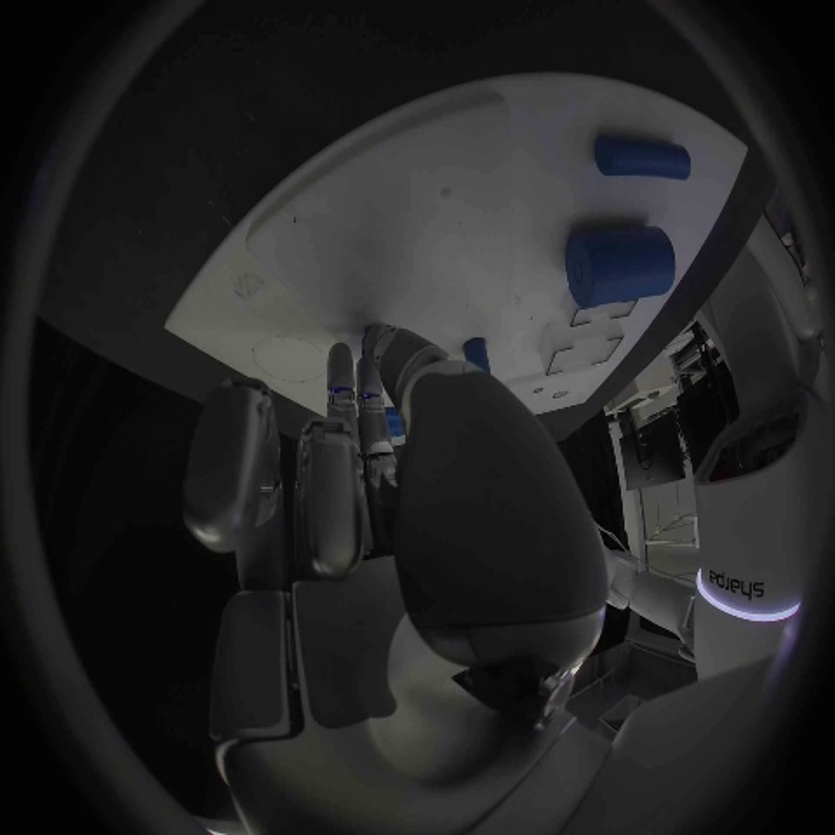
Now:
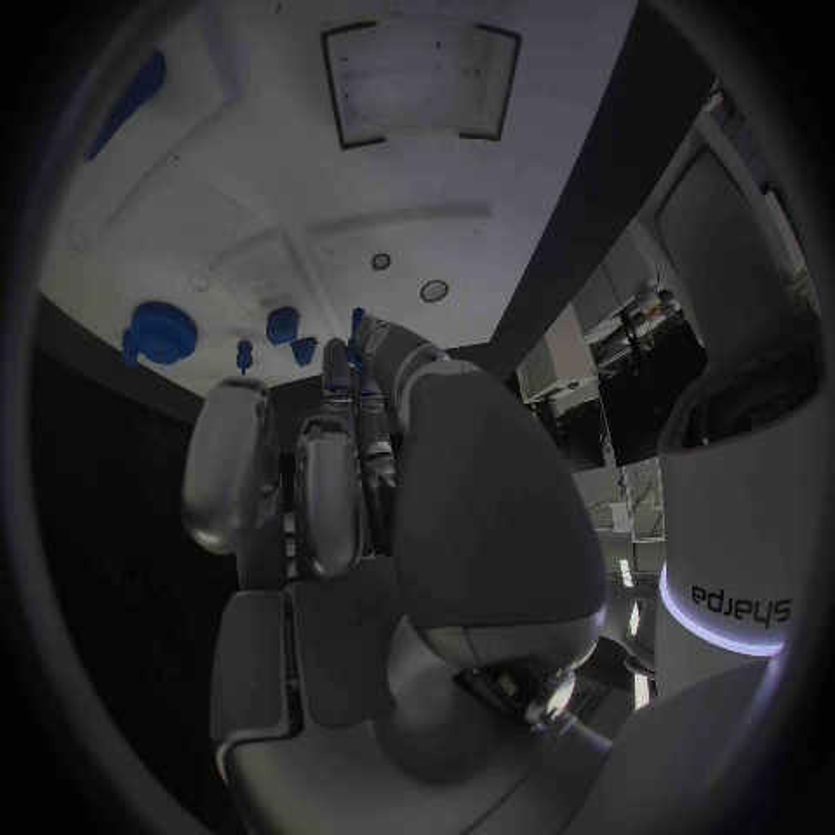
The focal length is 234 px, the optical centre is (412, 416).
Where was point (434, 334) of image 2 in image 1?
[552, 406]
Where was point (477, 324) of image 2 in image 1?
[578, 396]
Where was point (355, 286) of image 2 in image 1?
[520, 396]
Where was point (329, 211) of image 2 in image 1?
[520, 373]
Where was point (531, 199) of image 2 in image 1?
[616, 350]
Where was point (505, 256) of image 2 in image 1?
[599, 370]
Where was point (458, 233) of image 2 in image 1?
[578, 373]
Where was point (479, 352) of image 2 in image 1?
[576, 406]
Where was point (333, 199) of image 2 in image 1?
[524, 369]
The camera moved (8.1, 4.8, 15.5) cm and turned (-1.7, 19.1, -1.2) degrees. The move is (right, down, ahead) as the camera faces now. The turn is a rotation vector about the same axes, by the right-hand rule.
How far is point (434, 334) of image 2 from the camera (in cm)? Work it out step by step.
Same point in image 1: (552, 406)
Lens distortion: too large to triangulate
Estimated depth ≈ 24.0 cm
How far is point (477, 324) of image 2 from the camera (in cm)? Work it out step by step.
Same point in image 1: (578, 396)
Lens distortion: too large to triangulate
Estimated depth ≈ 24.1 cm
